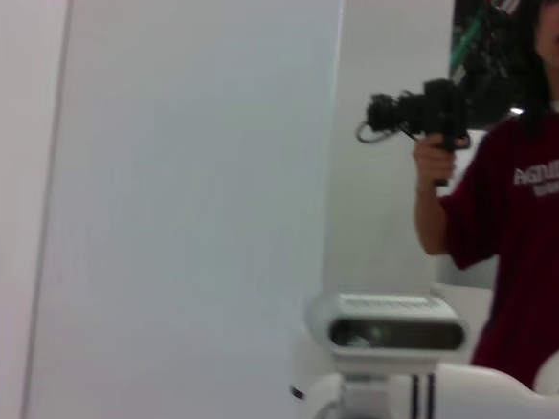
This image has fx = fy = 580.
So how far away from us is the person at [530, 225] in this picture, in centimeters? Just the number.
109.6
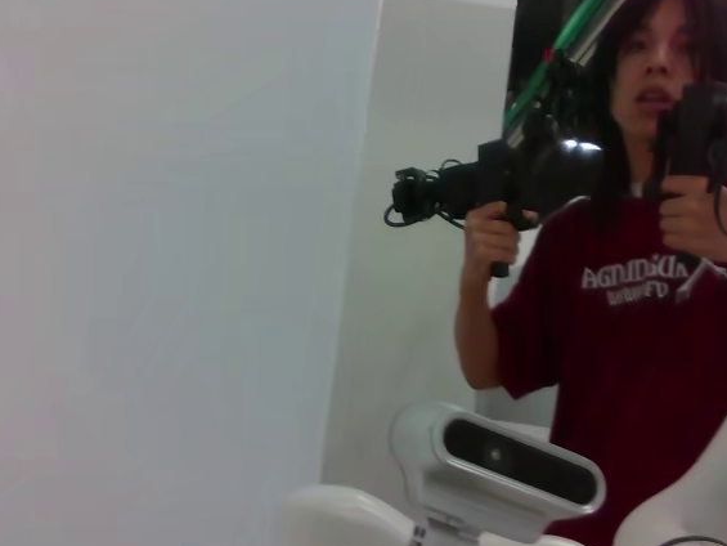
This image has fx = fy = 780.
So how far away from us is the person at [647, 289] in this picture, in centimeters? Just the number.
108.5
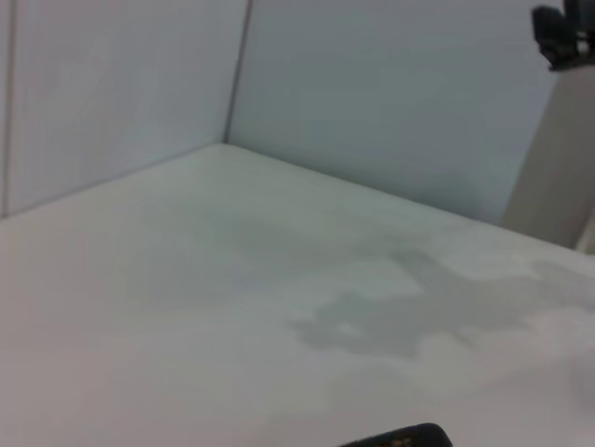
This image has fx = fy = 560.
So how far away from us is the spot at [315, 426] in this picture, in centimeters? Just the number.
31.2
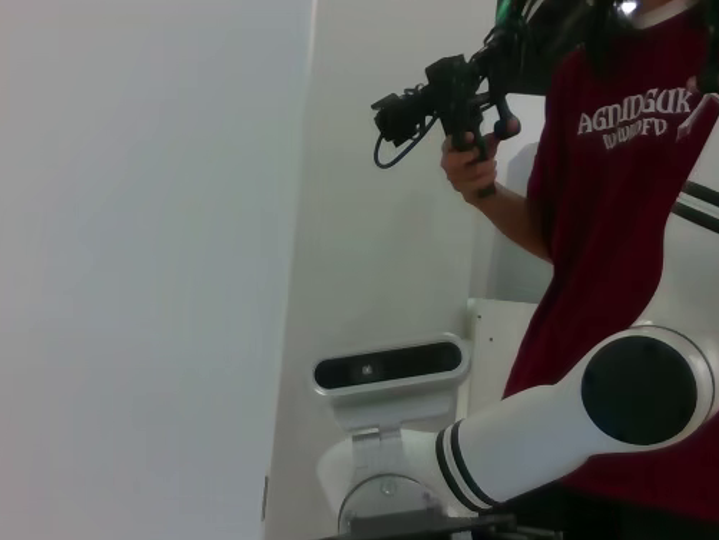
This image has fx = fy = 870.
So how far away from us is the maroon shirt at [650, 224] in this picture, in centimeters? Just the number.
109.0
